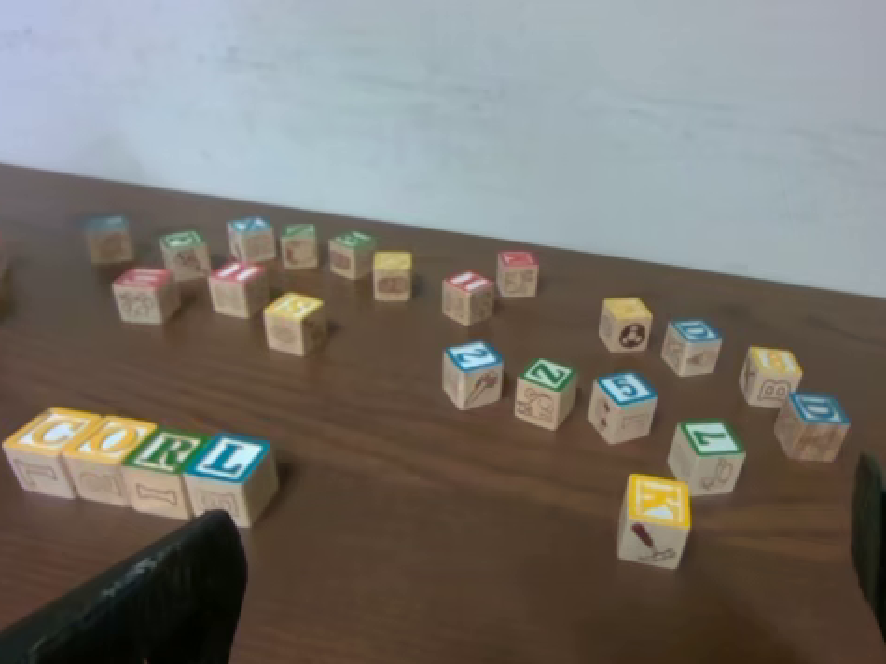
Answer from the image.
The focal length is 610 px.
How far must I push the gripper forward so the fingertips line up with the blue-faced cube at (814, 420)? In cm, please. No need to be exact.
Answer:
24 cm from the fingertips.
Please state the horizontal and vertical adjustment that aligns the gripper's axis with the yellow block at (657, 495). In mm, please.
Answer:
Aligning the claw with the yellow block at (657, 495) in the tool frame takes 60 mm right and 126 mm down.
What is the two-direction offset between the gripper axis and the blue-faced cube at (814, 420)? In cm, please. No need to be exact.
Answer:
Move the gripper 17 cm right and 13 cm down.
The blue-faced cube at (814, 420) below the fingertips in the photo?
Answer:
No.
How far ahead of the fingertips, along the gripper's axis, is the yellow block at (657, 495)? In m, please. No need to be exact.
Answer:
0.17 m.
